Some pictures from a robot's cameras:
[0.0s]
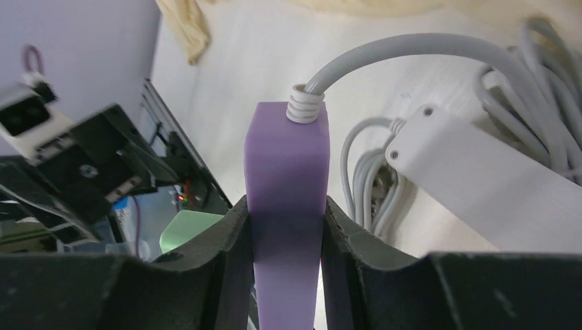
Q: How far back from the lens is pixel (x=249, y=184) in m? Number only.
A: 0.109
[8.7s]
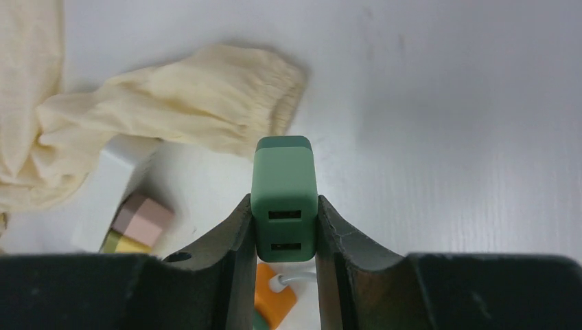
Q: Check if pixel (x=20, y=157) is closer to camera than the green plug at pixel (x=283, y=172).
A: Nope.
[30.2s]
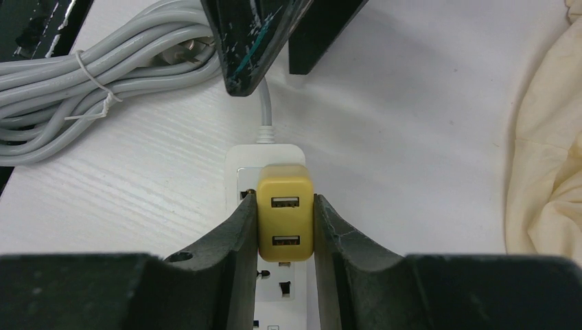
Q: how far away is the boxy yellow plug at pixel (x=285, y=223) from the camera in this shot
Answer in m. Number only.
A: 0.132
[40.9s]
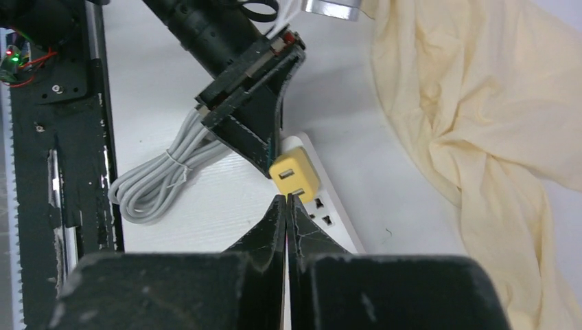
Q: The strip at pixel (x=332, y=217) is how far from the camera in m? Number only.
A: 0.294
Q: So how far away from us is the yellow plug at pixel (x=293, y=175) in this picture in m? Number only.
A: 0.239
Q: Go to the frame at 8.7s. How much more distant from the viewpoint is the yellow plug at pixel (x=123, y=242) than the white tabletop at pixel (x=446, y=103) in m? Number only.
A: 0.132
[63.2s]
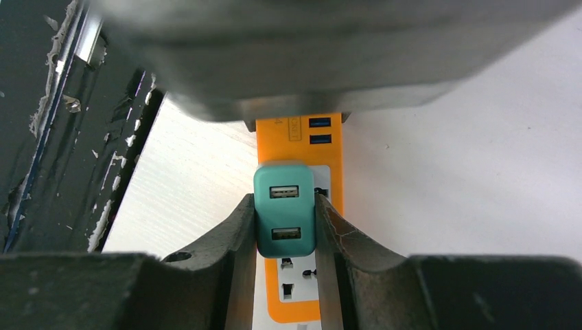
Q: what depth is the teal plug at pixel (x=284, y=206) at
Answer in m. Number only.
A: 0.126
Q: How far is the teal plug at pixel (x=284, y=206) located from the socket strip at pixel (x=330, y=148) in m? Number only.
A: 0.051
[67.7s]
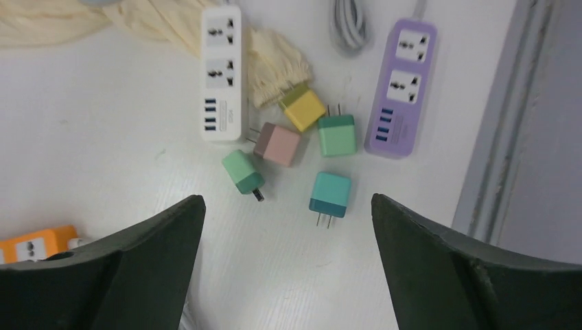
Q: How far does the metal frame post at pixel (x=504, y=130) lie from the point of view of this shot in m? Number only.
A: 0.367
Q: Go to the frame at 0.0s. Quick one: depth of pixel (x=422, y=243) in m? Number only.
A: 0.280
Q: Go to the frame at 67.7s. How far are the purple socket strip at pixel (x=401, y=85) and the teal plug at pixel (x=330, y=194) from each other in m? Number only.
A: 0.147
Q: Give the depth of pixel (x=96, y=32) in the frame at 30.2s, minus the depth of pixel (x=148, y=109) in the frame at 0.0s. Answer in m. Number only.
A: -0.560
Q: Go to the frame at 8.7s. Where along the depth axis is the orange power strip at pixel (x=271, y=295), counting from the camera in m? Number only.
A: 0.247
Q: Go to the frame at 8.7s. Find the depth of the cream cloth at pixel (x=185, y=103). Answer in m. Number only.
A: 0.226
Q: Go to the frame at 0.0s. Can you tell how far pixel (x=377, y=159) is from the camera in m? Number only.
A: 0.274
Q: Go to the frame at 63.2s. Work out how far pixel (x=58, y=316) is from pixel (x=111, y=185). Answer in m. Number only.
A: 0.212
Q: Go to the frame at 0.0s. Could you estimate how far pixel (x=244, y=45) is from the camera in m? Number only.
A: 0.451
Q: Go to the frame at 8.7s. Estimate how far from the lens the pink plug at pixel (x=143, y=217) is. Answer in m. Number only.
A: 0.288
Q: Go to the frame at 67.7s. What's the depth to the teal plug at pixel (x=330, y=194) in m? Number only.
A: 0.332
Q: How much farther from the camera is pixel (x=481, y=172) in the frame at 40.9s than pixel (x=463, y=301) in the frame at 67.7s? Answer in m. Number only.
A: 0.228
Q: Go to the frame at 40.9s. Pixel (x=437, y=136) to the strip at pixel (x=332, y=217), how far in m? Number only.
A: 0.144
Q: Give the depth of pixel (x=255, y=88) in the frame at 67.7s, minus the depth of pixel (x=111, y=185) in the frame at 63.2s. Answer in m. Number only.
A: 0.144
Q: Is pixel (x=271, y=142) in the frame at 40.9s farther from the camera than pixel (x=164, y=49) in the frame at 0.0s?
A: Nope.
